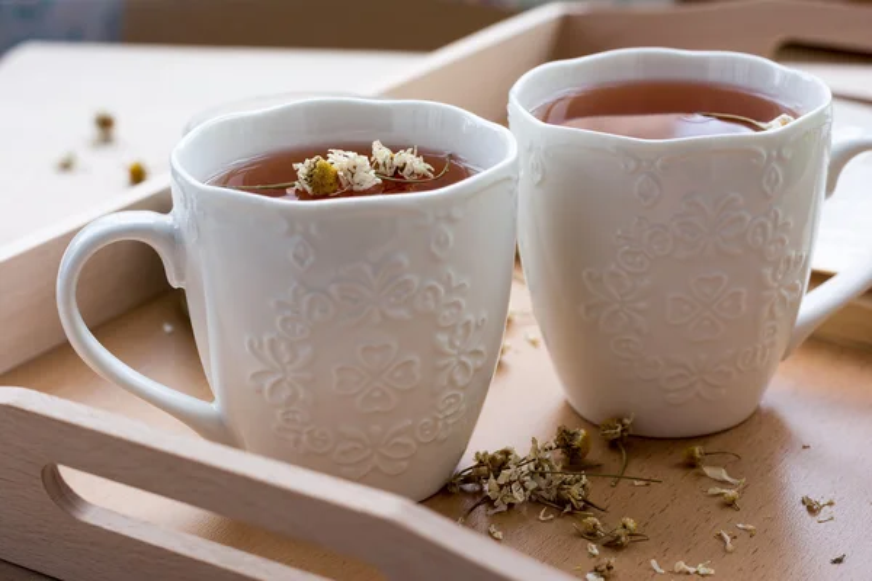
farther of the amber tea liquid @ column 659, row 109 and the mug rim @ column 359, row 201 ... amber tea liquid
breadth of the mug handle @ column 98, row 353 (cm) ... 3.3
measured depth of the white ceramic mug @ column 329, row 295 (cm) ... 44.6
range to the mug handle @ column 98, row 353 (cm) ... 47.7
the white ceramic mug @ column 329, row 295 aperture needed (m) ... 0.114
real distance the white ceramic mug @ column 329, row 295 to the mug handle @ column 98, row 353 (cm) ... 7.2
